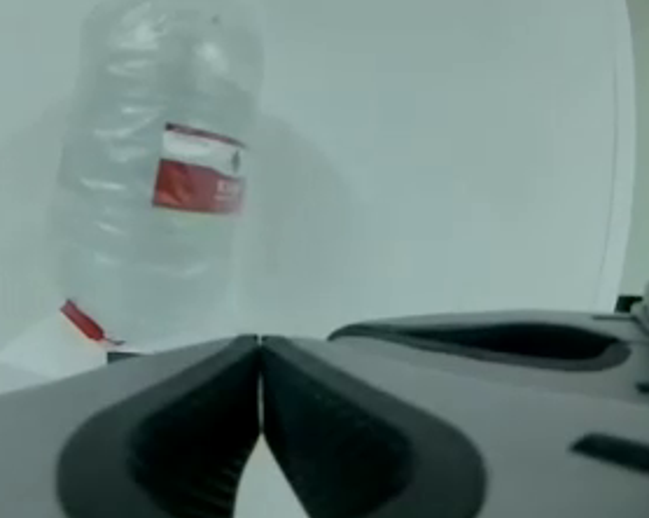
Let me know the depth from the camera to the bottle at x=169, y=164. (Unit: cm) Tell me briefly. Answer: The depth is 35.8 cm.
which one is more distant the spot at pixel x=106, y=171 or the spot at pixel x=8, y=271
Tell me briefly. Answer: My answer is the spot at pixel x=8, y=271.
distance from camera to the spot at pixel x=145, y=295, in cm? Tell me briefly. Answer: About 39.4 cm from the camera.
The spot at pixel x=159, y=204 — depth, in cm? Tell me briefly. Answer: I'd estimate 36.6 cm.
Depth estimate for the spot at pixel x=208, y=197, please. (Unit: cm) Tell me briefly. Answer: It's 40.6 cm away.
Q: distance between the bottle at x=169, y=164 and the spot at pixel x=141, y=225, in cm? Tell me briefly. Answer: 7.8 cm or so.
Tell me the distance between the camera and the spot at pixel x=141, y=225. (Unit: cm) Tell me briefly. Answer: Its depth is about 36.6 cm.
